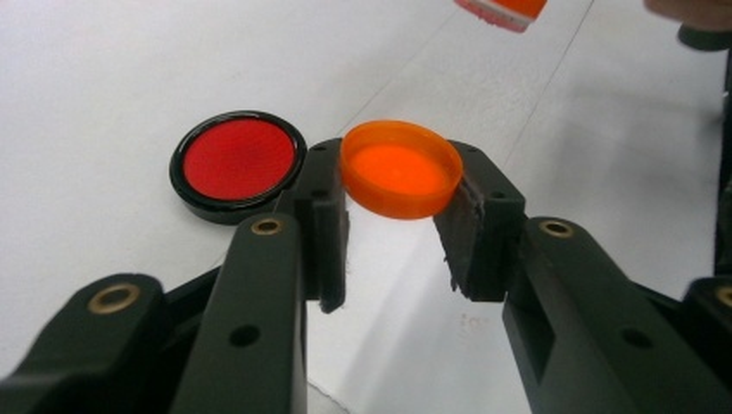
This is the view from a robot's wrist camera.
The camera is separated from the spot at pixel (132, 147) by 209 mm.
The spot at pixel (121, 209) sits 185 mm from the camera.
The Euclidean distance from the spot at pixel (132, 147) to the spot at pixel (325, 318) measures 149 mm.
